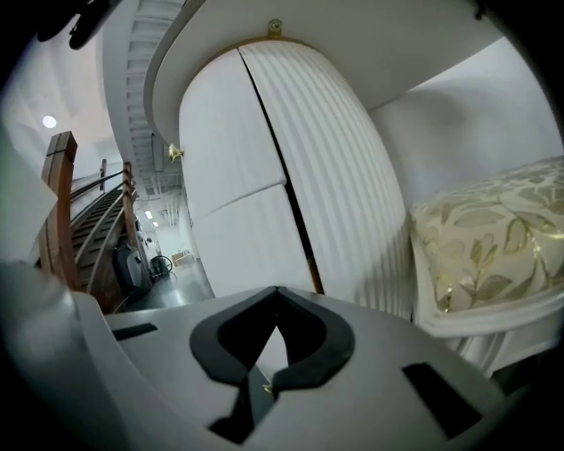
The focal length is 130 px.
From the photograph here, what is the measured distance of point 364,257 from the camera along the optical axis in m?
0.116

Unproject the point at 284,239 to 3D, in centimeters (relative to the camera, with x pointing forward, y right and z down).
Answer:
(10.7, 0.2, 1.1)

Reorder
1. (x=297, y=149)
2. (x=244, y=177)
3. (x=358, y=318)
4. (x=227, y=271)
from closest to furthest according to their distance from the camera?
(x=358, y=318)
(x=297, y=149)
(x=244, y=177)
(x=227, y=271)

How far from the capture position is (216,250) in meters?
0.144

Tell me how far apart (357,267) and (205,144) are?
8.29 inches

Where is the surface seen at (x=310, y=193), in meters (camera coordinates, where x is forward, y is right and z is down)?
(0.088, 0.019, -0.021)

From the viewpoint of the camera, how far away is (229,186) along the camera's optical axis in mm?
121

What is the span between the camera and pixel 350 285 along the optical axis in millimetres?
110

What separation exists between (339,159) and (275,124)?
66mm

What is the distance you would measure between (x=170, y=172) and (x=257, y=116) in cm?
453.5

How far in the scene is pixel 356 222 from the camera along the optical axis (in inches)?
4.47

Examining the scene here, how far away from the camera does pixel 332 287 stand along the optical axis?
4.17 inches

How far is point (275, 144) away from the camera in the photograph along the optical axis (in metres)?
0.104

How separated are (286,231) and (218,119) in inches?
5.69

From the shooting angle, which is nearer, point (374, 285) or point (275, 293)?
point (275, 293)

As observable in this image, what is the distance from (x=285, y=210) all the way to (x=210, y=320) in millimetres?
87

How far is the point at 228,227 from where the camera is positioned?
128 millimetres

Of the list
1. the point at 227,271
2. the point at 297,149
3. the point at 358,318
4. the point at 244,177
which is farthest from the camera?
the point at 227,271

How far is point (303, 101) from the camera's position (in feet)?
0.295

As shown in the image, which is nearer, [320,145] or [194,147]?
[320,145]

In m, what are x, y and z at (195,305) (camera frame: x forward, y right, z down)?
(0.067, -0.053, 0.049)

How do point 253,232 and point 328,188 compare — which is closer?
point 328,188

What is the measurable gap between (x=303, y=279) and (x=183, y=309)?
87 millimetres
